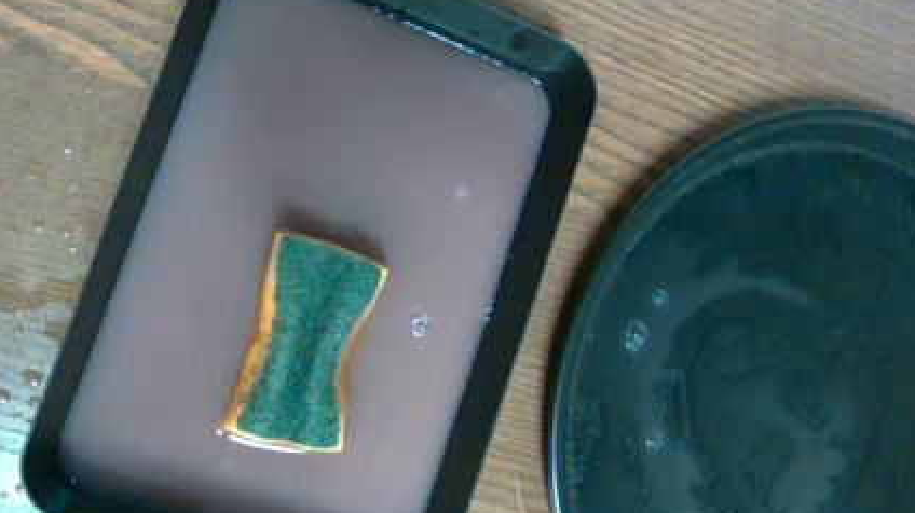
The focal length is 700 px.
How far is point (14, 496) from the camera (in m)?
0.309
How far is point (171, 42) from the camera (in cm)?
30.2
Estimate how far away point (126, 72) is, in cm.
31.8
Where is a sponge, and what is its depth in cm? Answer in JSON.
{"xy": [320, 287], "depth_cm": 31.8}
